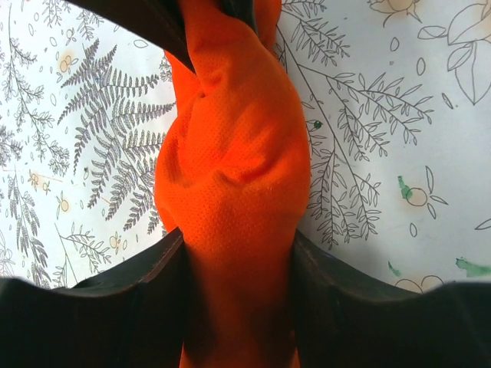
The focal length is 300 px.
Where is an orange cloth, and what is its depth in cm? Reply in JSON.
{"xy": [232, 172], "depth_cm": 11.0}
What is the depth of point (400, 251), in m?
0.134
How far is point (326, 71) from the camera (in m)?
0.147
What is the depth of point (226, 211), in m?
0.106
